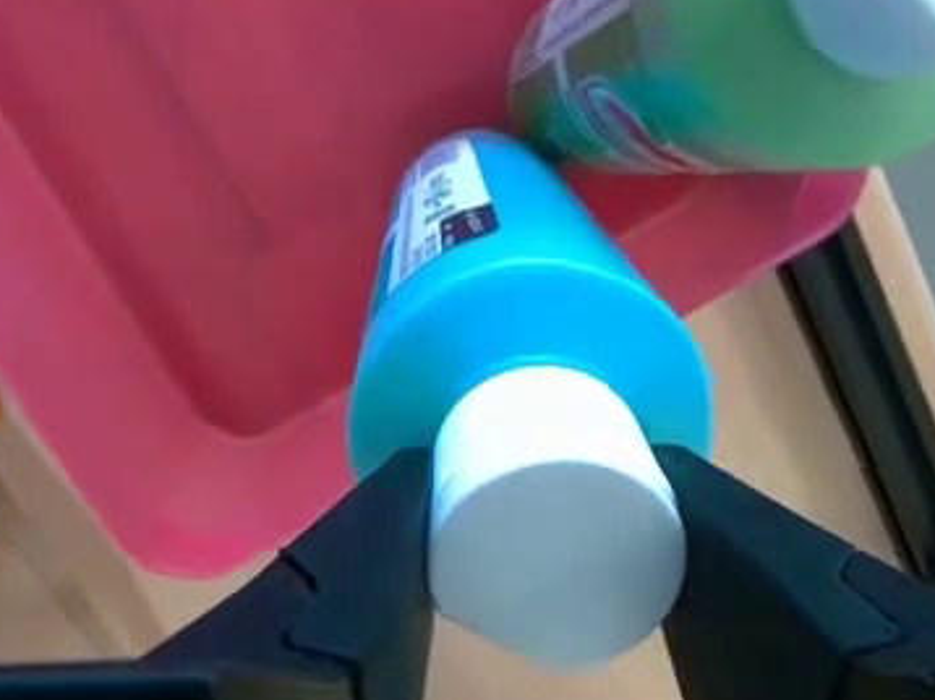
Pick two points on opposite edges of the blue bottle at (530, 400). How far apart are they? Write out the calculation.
True span ≈ 4.7 cm
Endpoints: (358, 362), (709, 441)
Span in the image = √((709 - 358)² + (441 - 362)²) = 360 px
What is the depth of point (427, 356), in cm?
10.6
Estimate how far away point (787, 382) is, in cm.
26.8
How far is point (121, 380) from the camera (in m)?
0.213
